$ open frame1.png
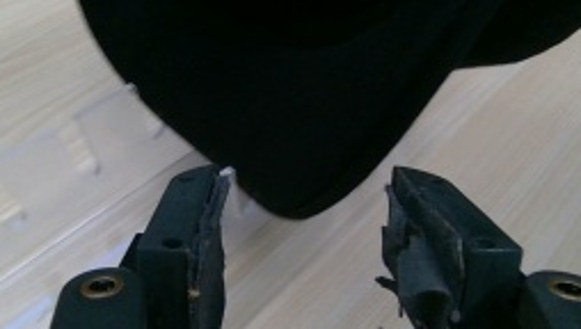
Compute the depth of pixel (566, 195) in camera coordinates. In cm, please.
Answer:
29.2
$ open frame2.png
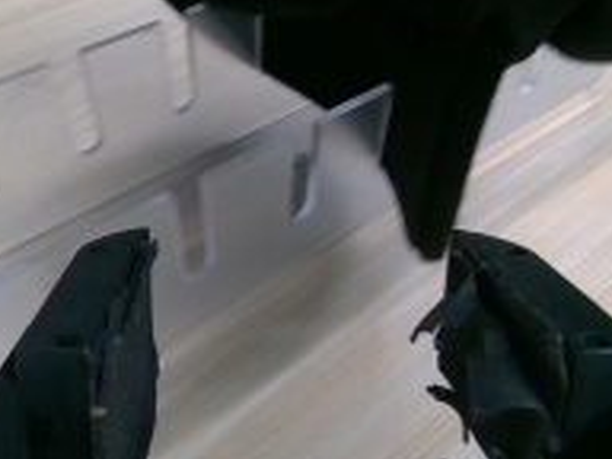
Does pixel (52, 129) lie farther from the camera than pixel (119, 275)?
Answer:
Yes
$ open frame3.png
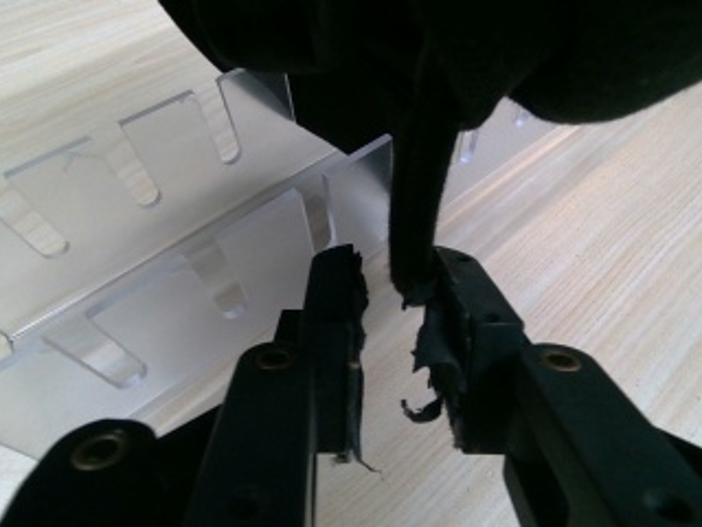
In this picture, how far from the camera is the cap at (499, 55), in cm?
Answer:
5.4
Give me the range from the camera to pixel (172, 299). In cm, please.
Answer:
13.7
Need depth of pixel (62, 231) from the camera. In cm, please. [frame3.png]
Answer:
17.1
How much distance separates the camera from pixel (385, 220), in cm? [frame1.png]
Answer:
26.9
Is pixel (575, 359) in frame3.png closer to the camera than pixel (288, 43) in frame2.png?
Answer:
Yes
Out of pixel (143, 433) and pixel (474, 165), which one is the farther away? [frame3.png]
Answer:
pixel (474, 165)
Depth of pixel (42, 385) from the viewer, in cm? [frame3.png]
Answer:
12.4
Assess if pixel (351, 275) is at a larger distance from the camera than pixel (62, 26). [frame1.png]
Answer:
No
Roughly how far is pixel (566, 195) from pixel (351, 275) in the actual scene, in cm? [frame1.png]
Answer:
14.1
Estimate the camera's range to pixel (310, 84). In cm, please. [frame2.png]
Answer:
24.6
